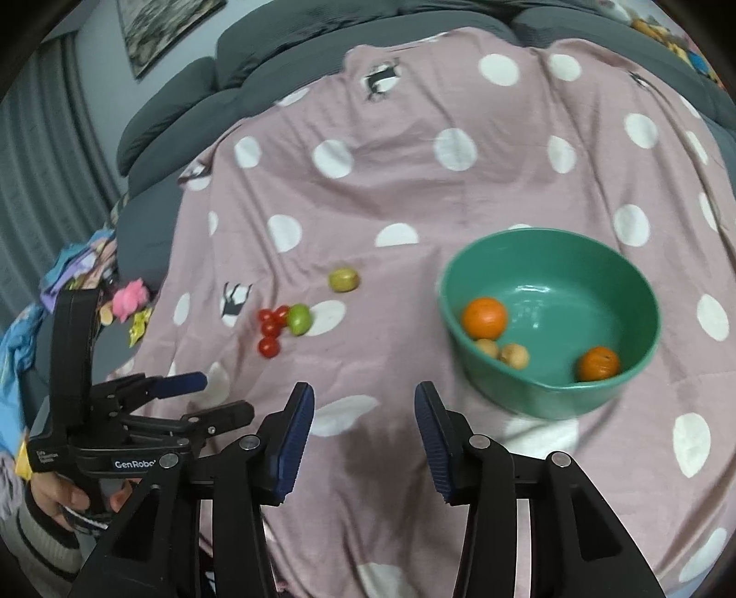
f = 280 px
- How do the spot at pixel 213,319 and the green bowl at 549,322 compare, which is closer to the camera?
= green bowl at 549,322
- How do the spot at pixel 585,396 and the spot at pixel 187,123 compare, which is closer to the camera?
= spot at pixel 585,396
- how far away is the spot at pixel 309,230 from the camera in this shot
I need it in cm.
= 47.2
- Compute the depth of the spot at pixel 181,293 in camera coordinates. I need it in cm.
= 51.9
